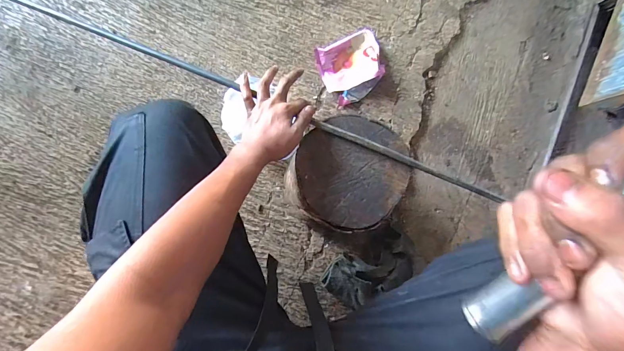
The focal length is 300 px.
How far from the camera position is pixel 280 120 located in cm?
44.8

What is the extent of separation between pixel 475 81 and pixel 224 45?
2.082ft

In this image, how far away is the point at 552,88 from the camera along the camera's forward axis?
0.81 meters

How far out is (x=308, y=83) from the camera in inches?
28.04

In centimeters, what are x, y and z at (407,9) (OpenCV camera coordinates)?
(24.4, -42.3, 77.0)

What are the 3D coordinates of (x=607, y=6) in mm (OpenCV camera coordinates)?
(807, -461, 826)

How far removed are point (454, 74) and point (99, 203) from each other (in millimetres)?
801

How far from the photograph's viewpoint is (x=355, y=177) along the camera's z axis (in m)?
0.50

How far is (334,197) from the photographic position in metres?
0.49

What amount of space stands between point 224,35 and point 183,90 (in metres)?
0.16

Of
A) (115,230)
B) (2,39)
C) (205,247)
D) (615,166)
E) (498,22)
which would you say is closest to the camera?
(615,166)

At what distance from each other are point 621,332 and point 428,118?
67.4 centimetres

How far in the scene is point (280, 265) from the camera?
26.01 inches

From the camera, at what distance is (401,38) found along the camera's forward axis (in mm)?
756

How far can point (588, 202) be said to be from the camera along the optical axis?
0.433ft

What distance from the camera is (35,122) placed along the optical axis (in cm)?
63.8

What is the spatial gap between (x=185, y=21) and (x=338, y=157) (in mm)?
510

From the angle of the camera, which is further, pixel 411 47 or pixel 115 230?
pixel 411 47

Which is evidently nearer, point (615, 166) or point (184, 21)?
point (615, 166)

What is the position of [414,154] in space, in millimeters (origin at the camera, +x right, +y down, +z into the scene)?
(248, -51, 733)

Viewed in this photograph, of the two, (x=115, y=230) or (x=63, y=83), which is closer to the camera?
(x=115, y=230)

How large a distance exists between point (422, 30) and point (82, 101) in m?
0.81

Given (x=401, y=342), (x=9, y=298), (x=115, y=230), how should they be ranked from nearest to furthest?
(x=115, y=230) < (x=401, y=342) < (x=9, y=298)
